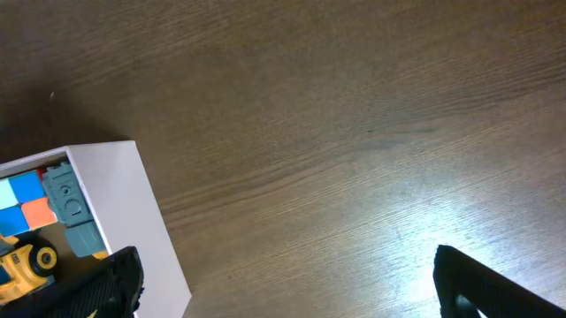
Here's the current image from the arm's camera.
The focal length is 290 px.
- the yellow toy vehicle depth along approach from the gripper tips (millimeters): 133
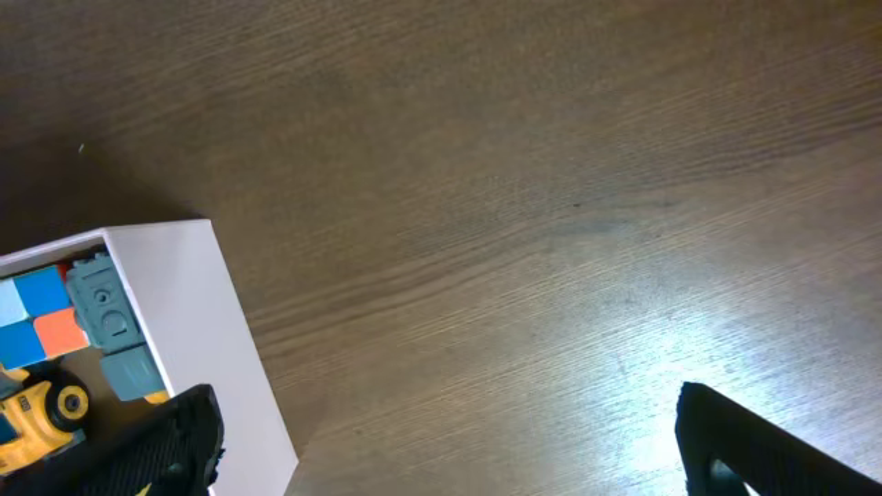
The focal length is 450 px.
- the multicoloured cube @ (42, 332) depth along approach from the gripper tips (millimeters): 136
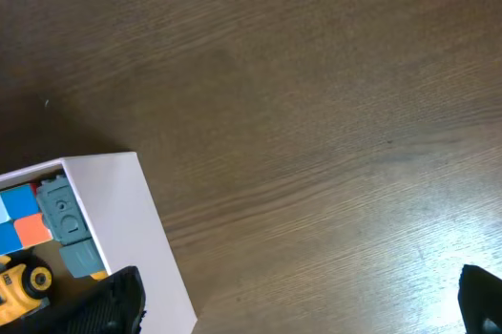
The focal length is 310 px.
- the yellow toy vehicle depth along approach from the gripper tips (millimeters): 136
